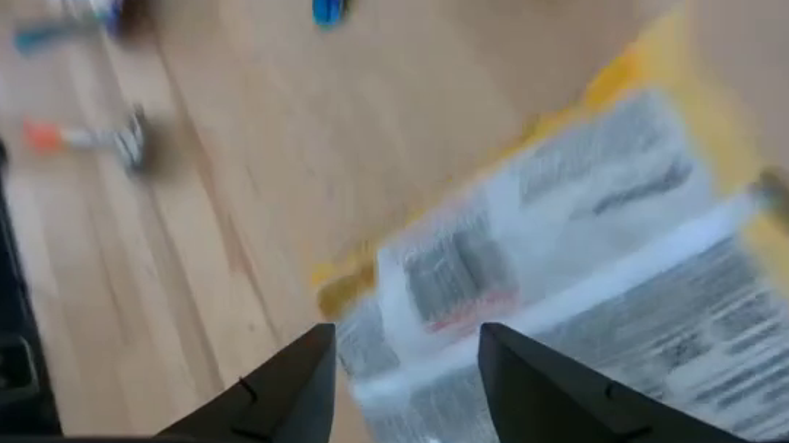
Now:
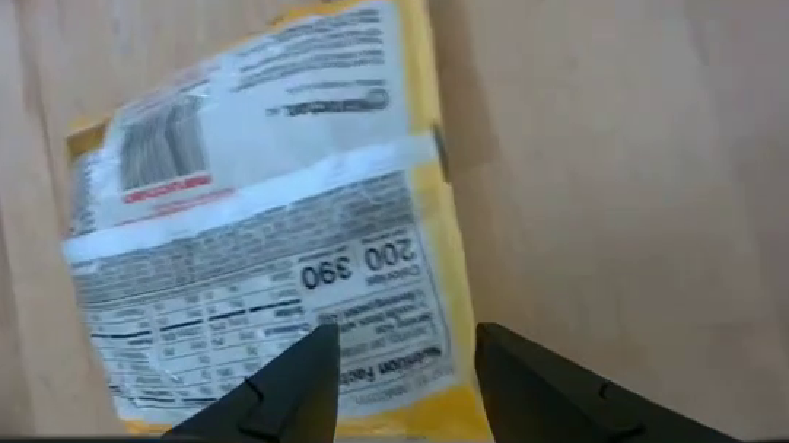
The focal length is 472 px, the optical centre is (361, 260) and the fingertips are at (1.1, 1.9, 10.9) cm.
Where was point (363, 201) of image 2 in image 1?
[703, 274]
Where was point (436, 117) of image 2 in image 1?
[757, 169]
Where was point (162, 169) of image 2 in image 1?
[464, 293]
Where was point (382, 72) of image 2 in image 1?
[672, 150]
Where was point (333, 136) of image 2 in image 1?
[645, 221]
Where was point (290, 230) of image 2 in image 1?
[630, 319]
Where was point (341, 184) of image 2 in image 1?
[672, 264]
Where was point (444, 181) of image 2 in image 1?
[788, 233]
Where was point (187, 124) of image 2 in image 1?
[481, 245]
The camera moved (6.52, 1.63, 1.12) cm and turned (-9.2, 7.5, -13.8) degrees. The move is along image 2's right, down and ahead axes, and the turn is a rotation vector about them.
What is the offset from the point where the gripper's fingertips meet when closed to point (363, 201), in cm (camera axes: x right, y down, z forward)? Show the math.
In image 1: (703, 274)
Lens distortion: small
Corrected for the turn = (703, 274) rotated by (9.2, -7.5, 13.8) degrees = (612, 268)
Disparity in x = 612 - 363 = 249 px
Pixels from centre = 612 - 361 = 251 px
Depth = (focal length × move right - pixels from centre × move ahead) / disparity = (472 × 6.52 - 251 × 1.12) / 249 = (3077.44 - 281.12) / 249 = 2796.32 / 249 = 11.2 cm
Right of the camera = (x - centre x) × depth / focal length = (363 - 361) × 11.2 / 472 = 0.0 cm
Down from the camera = (y - centre y) × depth / focal length = (201 - 260) × 11.2 / 472 = -1.4 cm
From the fingertips = (right, down, depth) - fingertips = (0.0, -1.4, 11.2) - (1.1, 1.9, 10.9) = (-1.1, -3.3, 0.3) cm
Between the fingers? no
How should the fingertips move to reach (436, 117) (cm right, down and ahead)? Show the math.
In image 1: (757, 169)
Lens distortion: small
Corrected for the turn = (757, 169) rotated by (9.2, -7.5, 13.8) degrees = (688, 186)
Disparity in x = 688 - 436 = 252 px
Pixels from centre = 688 - 361 = 327 px
Depth = (focal length × move right - pixels from centre × move ahead) / disparity = (472 × 6.52 - 327 × 1.12) / 252 = (3077.44 - 366.24) / 252 = 2711.2 / 252 = 10.8 cm
Right of the camera = (x - centre x) × depth / focal length = (436 - 361) × 10.8 / 472 = 1.7 cm
Down from the camera = (y - centre y) × depth / focal length = (117 - 260) × 10.8 / 472 = -3.3 cm
From the fingertips = (right, down, depth) - fingertips = (1.7, -3.3, 10.8) - (1.1, 1.9, 10.9) = (0.6, -5.2, -0.1) cm
Between the fingers? no
